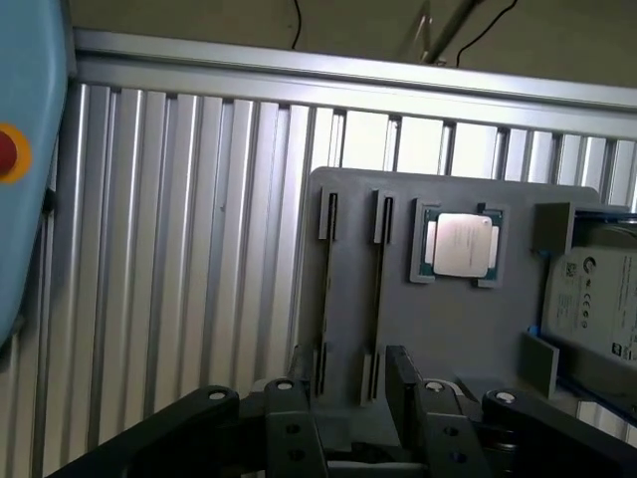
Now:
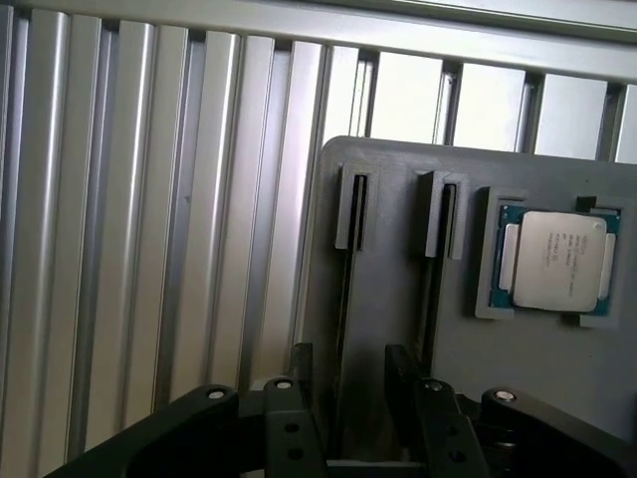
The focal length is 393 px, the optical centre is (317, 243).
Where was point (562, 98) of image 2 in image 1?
[468, 137]
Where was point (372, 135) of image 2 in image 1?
[343, 165]
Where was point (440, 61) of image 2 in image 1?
[387, 115]
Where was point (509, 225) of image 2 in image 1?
[429, 222]
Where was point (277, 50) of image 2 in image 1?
[280, 109]
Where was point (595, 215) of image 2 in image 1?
[485, 215]
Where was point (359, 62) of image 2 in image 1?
[334, 116]
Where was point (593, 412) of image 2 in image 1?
[492, 344]
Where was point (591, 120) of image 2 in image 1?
[487, 152]
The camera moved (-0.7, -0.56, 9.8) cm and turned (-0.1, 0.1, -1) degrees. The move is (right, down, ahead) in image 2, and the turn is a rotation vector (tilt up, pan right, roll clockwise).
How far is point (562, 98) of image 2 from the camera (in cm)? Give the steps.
Same point in image 1: (468, 137)
Lens distortion: small
With the camera's turn undone = (468, 137) rotated by (0.1, -0.1, 1) degrees = (469, 139)
Disparity in x = 469 − 562 = -93 px
Pixels from centre = 469 − 317 = 152 px
Depth = (focal length × move right − pixels from centre × move ahead) ÷ disparity = (393 × (-0.7) − 152 × 9.8) ÷ (-93) = (-275.1 − 1489.6) ÷ (-93) = -1764.7 ÷ (-93) = 19.0 cm
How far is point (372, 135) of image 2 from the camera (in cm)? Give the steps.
Same point in image 1: (343, 165)
Lens distortion: small
With the camera's turn undone = (343, 165) rotated by (0.1, -0.1, 1) degrees = (344, 165)
Disparity in y = 165 − 135 = 30 px
Pixels from centre = 165 − 243 = -78 px
Depth = (focal length × move down − pixels from centre × move ahead) ÷ disparity = (393 × (-0.56) − (-78) × 9.8) ÷ 30 = (-220.08 − (-764.4)) ÷ 30 = 544.32 ÷ 30 = 18.1 cm
